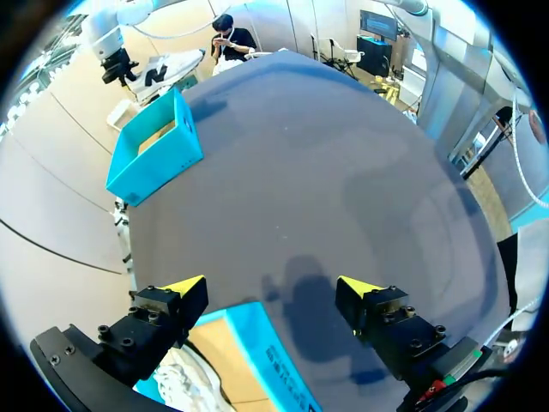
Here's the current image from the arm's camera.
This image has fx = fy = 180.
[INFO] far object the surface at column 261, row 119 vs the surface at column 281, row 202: The surface at column 261, row 119
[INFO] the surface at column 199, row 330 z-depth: 299 mm
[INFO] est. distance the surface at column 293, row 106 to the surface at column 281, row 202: 341 mm
